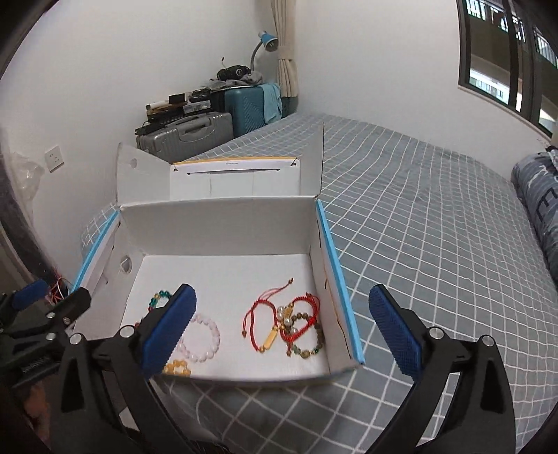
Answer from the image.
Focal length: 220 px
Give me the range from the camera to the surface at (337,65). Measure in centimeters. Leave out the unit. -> 96.7
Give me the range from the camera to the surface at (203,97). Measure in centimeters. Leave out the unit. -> 89.4
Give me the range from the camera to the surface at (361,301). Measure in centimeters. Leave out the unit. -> 30.9
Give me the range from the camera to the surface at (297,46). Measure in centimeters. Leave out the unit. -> 100.1
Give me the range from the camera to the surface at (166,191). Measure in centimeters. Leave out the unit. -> 48.5
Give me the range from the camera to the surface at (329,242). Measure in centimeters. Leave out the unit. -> 24.5
